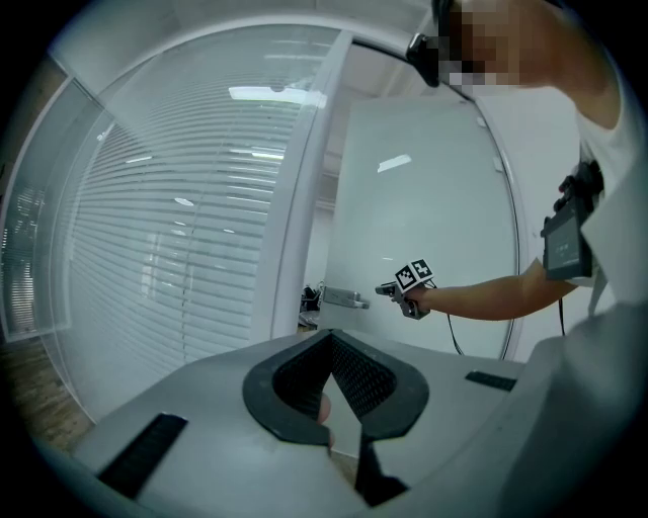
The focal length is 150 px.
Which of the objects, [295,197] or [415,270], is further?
[415,270]

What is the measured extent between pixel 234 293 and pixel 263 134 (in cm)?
33.0

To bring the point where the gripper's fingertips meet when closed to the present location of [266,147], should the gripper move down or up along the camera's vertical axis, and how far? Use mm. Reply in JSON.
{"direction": "up", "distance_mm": 276}

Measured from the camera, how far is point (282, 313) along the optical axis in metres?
0.258

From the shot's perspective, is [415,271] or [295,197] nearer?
[295,197]

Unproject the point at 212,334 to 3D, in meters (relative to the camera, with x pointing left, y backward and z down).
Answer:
(0.225, -0.245, 0.155)

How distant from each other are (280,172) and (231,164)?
108 millimetres

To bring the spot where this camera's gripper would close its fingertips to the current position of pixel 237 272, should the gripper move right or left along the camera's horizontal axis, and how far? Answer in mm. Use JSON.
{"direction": "left", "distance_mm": 166}

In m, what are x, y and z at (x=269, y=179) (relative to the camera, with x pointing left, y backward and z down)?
(0.104, -0.261, -0.146)

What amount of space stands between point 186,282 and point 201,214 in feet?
0.446

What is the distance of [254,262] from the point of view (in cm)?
26.0

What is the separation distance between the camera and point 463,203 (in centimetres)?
51.4

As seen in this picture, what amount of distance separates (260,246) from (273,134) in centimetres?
24.0

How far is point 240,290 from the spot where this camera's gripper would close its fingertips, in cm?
21.7

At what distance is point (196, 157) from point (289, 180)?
226 mm

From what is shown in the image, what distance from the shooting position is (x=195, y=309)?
24.0 centimetres

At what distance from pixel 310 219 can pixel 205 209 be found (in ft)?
0.678

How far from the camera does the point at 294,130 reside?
26.4 cm

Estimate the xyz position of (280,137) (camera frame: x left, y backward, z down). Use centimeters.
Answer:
(9.1, -26.3, -25.0)

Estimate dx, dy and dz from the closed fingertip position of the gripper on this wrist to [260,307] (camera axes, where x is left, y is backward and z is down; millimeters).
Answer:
(122, -143, 36)

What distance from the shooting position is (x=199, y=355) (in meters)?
0.240

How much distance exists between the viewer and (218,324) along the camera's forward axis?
9.75 inches

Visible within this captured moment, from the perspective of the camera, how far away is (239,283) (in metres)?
0.254

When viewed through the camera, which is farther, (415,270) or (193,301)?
(415,270)

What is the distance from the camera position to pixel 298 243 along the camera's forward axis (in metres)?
0.259
